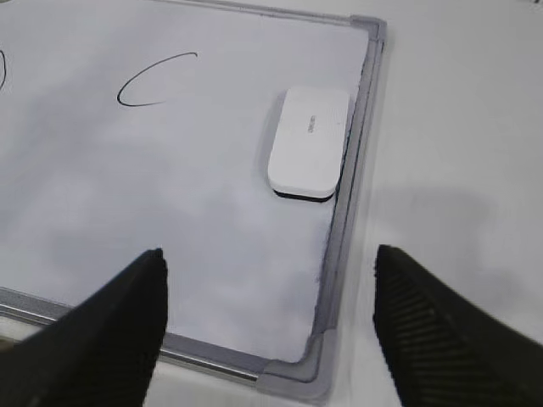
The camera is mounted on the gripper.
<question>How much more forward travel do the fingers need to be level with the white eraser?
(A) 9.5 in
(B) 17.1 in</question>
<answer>A</answer>
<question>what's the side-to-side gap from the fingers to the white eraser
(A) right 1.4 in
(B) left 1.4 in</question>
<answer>A</answer>
